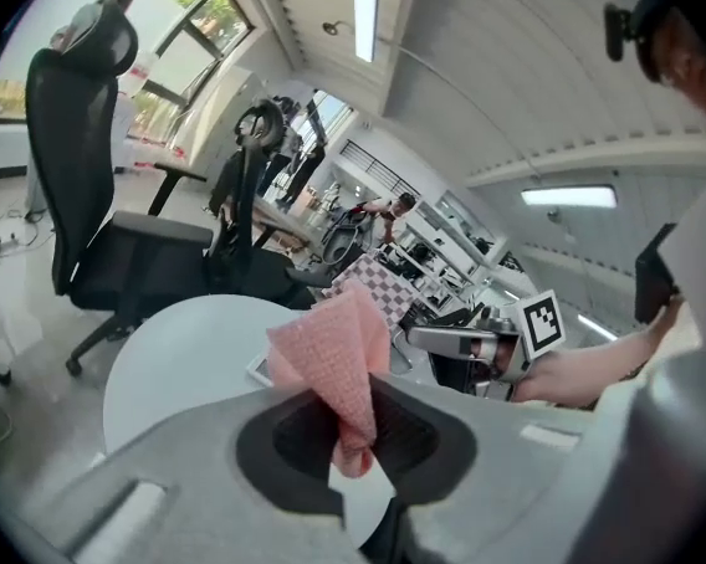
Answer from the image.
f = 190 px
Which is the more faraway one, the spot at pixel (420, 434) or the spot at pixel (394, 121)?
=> the spot at pixel (394, 121)
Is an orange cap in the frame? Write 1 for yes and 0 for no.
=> 0
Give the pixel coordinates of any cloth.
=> (333, 344)
